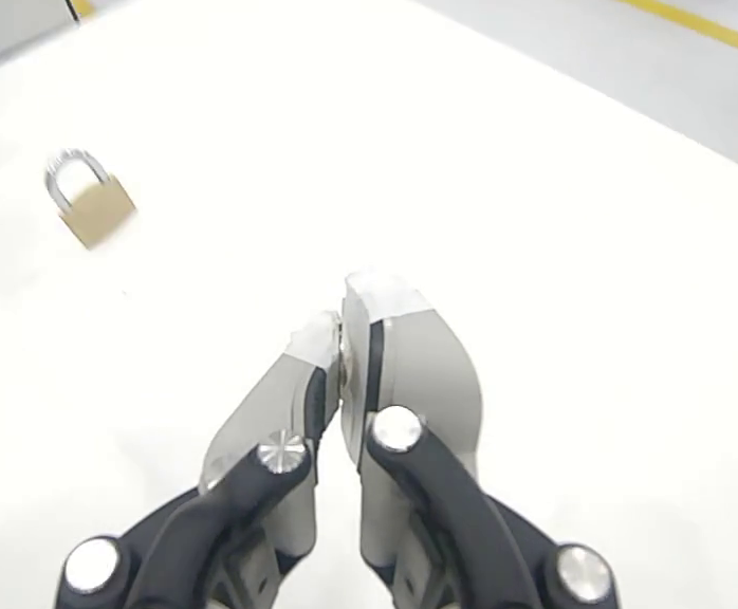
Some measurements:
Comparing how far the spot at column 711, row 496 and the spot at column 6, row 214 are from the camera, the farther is the spot at column 6, row 214.
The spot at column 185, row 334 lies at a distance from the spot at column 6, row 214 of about 8.3 in.
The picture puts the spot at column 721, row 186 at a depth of 12.4 in.
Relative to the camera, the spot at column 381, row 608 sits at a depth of 8.0 in.
